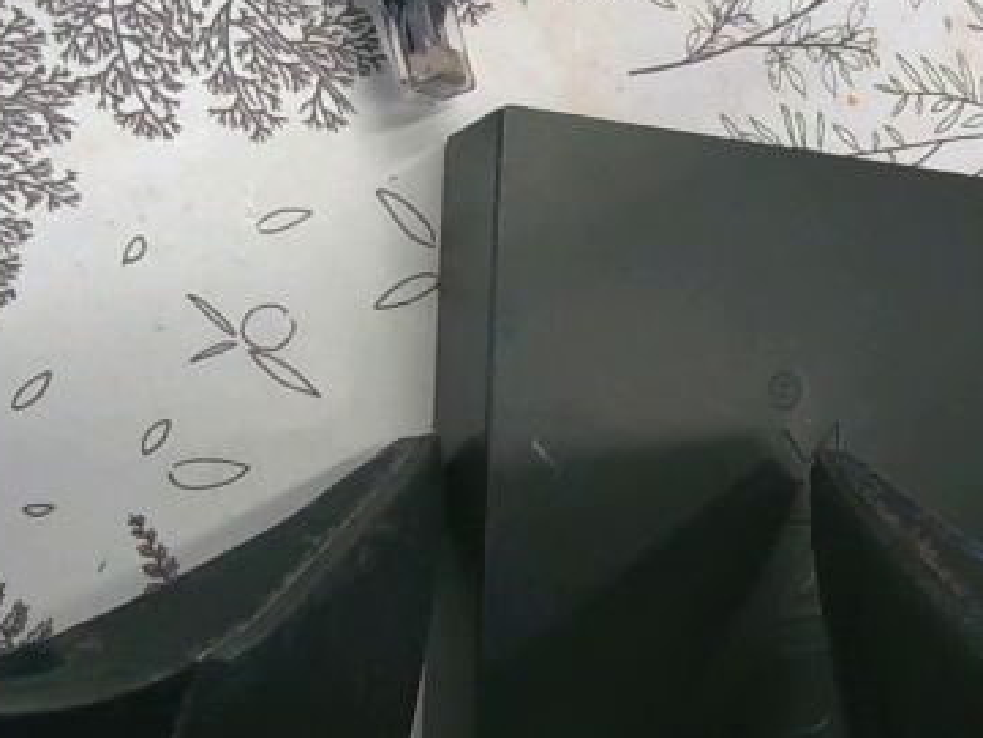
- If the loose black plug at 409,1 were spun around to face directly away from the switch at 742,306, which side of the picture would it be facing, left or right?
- Left.
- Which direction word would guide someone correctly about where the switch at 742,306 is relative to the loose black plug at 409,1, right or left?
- Right.
